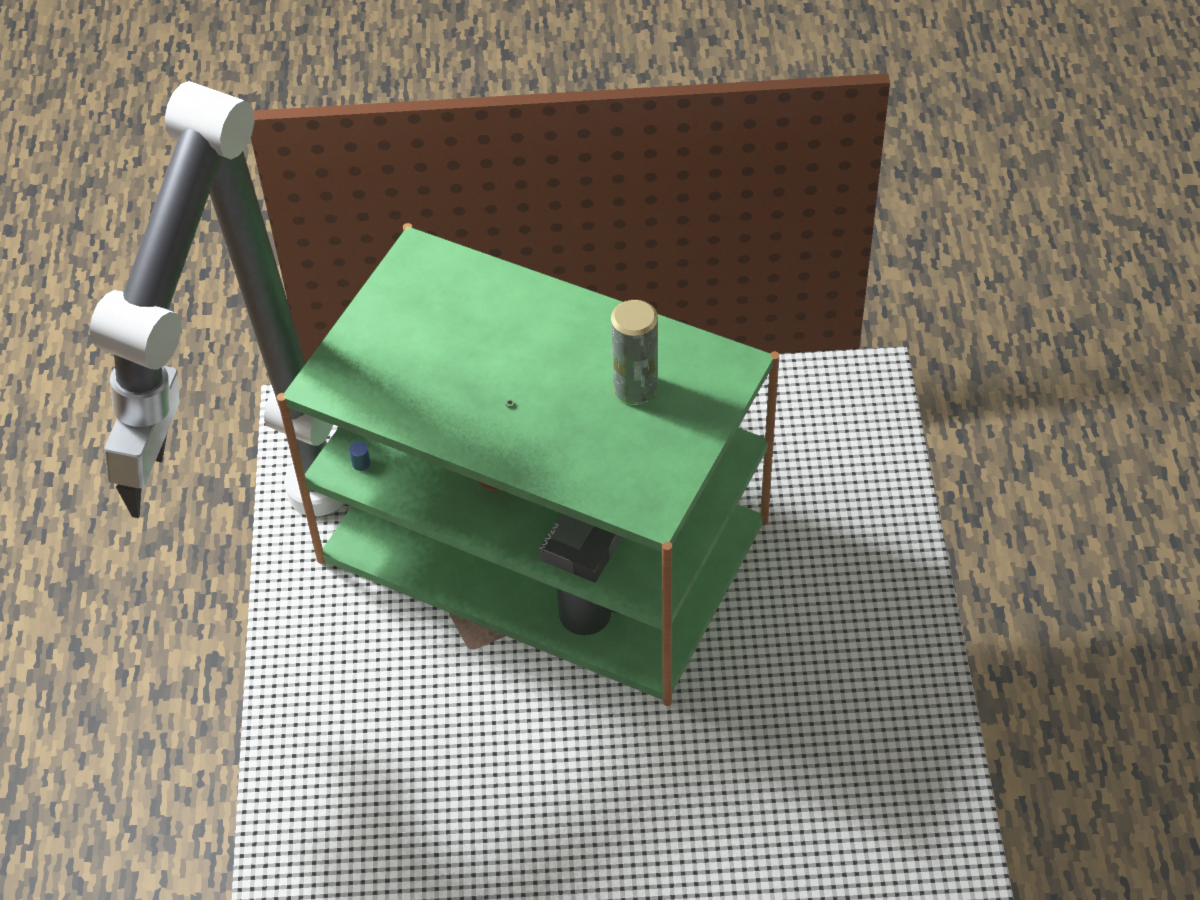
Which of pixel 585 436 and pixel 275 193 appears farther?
pixel 275 193

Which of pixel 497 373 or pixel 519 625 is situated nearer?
pixel 497 373

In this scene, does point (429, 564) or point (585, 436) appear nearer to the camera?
point (585, 436)

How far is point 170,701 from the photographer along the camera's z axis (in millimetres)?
3347

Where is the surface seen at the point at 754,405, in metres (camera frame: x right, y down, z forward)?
(0.215, -0.062, 2.833)

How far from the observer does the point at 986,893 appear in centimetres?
238.4

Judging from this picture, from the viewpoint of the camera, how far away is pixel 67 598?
347.6cm

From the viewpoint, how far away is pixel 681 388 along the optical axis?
2.409 metres

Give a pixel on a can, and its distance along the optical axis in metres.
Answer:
[635,351], 2.313 metres

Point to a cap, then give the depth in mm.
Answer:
(359, 456), 2531 mm

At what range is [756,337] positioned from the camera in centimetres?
340.9

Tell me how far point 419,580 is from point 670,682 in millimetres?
372

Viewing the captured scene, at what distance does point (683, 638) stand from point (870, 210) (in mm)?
910

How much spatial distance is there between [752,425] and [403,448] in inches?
24.36

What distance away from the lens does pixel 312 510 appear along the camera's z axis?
2.599 metres

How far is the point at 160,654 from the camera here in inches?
133.96

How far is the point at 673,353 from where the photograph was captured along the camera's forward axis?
244.2cm

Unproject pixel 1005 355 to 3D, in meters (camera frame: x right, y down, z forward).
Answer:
(0.746, -0.174, 3.743)

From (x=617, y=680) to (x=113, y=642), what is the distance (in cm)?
119.7
